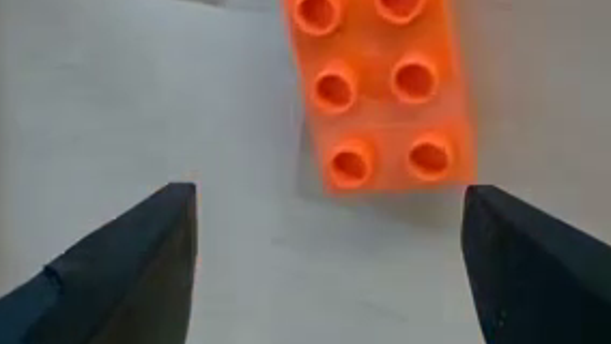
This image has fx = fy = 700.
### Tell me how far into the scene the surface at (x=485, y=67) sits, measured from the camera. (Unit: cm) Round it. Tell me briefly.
About 15 cm from the camera.

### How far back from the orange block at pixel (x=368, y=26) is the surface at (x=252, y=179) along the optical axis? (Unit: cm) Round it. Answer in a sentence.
The surface at (x=252, y=179) sits 5 cm further back.

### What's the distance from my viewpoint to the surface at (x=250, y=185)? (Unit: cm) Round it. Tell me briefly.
18 cm or so.

